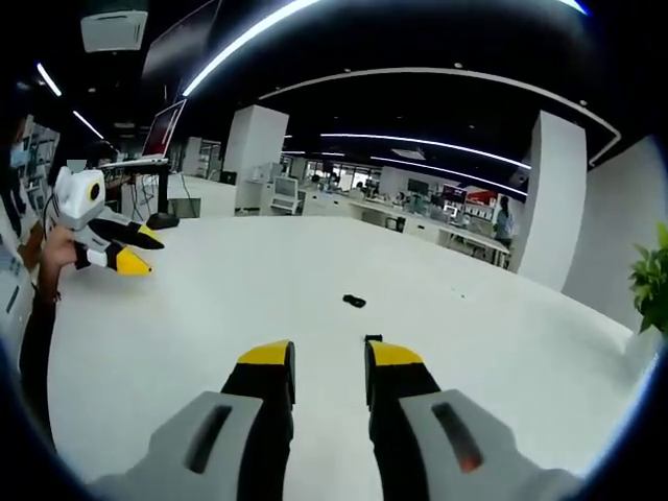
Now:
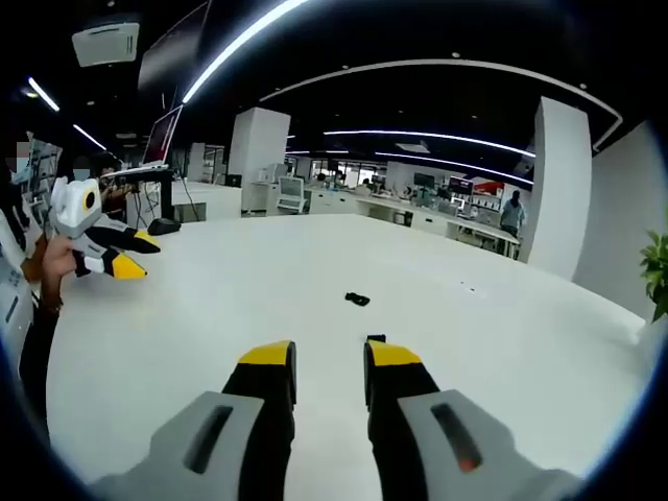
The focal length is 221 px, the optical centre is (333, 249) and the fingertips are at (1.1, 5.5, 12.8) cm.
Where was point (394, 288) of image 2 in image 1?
[389, 291]
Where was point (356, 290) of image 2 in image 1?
[353, 292]
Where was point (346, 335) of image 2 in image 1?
[343, 336]
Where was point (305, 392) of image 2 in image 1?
[302, 393]
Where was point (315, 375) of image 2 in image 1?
[314, 375]
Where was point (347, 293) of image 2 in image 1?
[344, 295]
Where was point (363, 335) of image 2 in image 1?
[362, 335]
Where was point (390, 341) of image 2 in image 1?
[388, 341]
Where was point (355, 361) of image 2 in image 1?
[354, 362]
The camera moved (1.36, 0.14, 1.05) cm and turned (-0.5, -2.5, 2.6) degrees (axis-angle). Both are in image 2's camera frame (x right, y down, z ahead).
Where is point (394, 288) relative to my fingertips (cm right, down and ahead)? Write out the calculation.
In image 1: (389, 291)
Lens distortion: small
Corrected for the turn = (389, 291) rotated by (0.5, 2.5, -2.6) degrees = (401, 287)
Parallax in x = 401 − 394 = 7 px, too small to triangulate
Depth by eye ≈ 34.1 cm
Right of the camera ≈ 9.8 cm
Down from the camera ≈ 6.3 cm
From the fingertips = (right, down, depth) − fingertips = (9.8, 6.3, 34.1) − (1.1, 5.5, 12.8) = (8.7, 0.8, 21.3) cm
If I closed now, would that point be between the fingertips? no
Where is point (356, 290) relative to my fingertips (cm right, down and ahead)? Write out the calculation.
In image 1: (353, 292)
Lens distortion: small
Corrected for the turn = (353, 292) rotated by (0.5, 2.5, -2.6) degrees = (365, 289)
Parallax in x = 365 − 356 = 9 px, too small to triangulate
Depth by eye ≈ 32.0 cm
Right of the camera ≈ 3.4 cm
Down from the camera ≈ 6.1 cm
From the fingertips = (right, down, depth) − fingertips = (3.4, 6.1, 32.0) − (1.1, 5.5, 12.8) = (2.3, 0.6, 19.2) cm
If I closed now, would that point be between the fingertips? no
